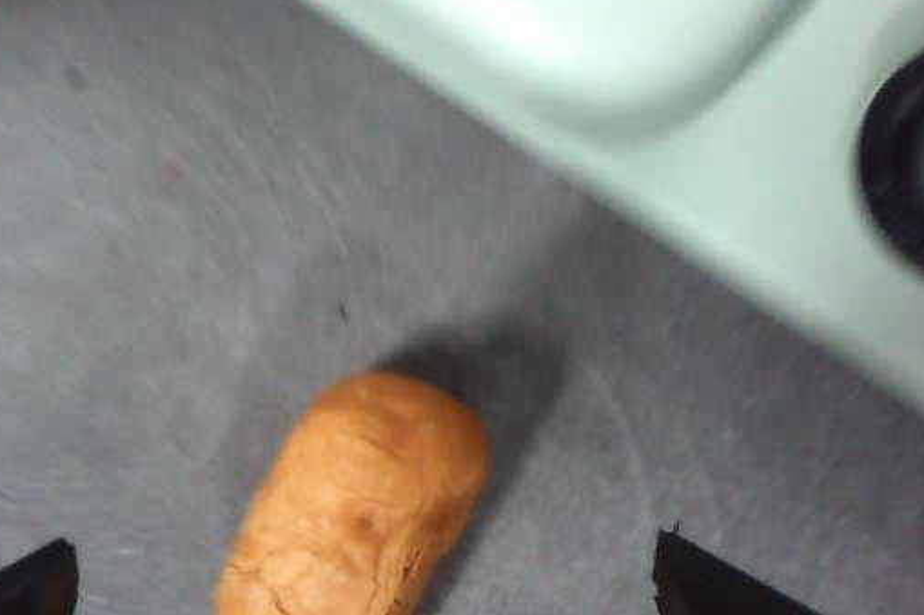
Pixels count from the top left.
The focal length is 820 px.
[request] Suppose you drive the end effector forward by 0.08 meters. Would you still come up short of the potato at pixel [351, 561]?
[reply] No
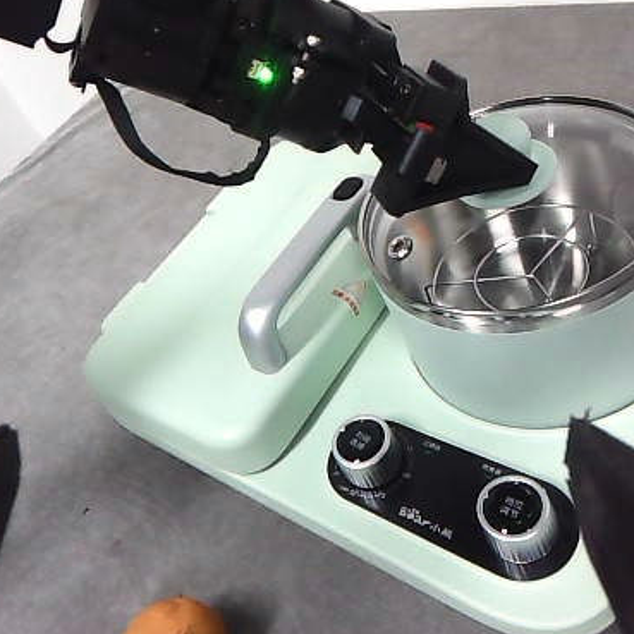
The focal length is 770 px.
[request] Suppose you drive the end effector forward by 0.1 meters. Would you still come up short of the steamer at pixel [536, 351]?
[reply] Yes
